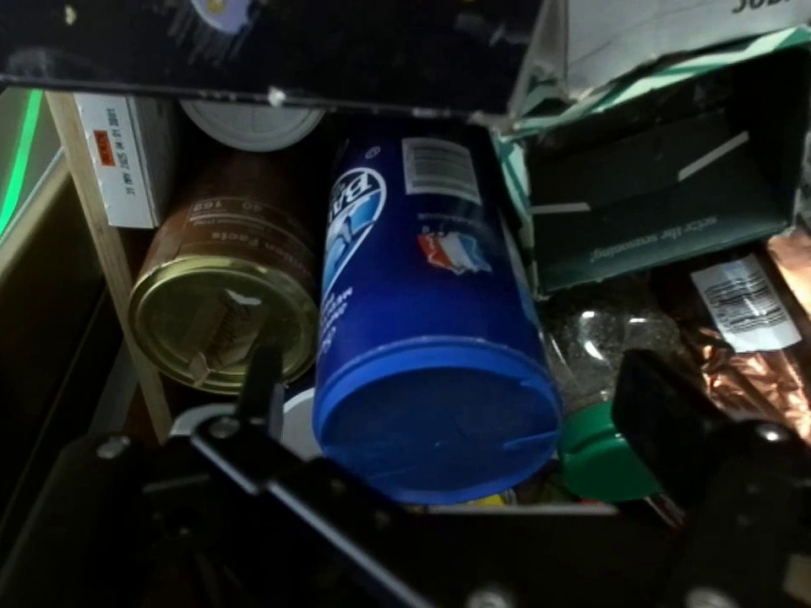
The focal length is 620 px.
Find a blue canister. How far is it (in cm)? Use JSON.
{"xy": [438, 406], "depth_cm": 16.8}
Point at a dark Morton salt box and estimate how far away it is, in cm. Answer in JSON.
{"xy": [652, 171], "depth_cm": 22.5}
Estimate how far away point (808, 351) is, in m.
0.223
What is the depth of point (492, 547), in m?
0.084
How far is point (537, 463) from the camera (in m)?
0.184
